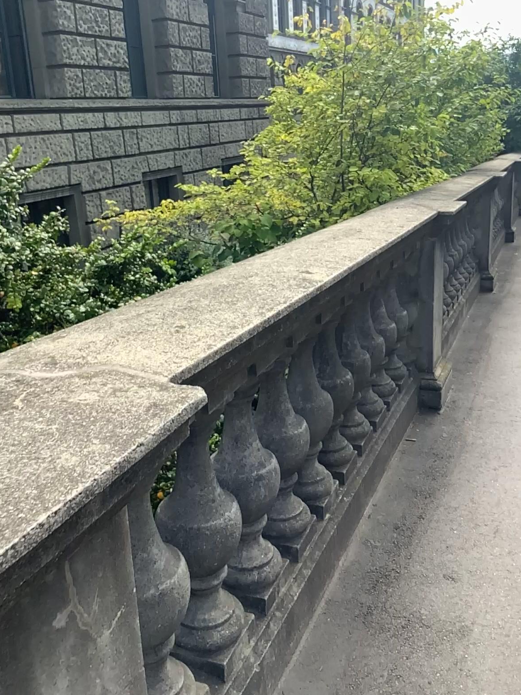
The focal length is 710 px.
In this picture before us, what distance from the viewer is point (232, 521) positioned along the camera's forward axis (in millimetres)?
1622

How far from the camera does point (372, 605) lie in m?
2.24

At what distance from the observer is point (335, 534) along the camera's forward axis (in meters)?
2.38

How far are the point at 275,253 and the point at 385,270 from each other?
114 cm

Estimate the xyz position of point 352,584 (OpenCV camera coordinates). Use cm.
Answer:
(30, 77, 234)

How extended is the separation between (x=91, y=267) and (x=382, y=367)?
134cm

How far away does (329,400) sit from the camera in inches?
97.2

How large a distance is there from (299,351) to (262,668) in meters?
0.88

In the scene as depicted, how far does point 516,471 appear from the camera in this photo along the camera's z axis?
3.07 m

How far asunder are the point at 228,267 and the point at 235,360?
17.0 inches

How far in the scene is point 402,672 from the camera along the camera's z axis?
1.95 metres

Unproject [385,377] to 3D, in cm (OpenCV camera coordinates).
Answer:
(57, 14, 326)

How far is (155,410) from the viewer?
94 centimetres

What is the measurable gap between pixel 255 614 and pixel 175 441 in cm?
102

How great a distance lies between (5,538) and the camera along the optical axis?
657 millimetres

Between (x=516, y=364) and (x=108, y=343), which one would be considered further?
(x=516, y=364)

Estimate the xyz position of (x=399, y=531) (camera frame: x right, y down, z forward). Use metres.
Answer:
(0.51, 0.67, 2.63)

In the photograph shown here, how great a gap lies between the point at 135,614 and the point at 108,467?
0.42 m

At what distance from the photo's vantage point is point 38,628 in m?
0.88
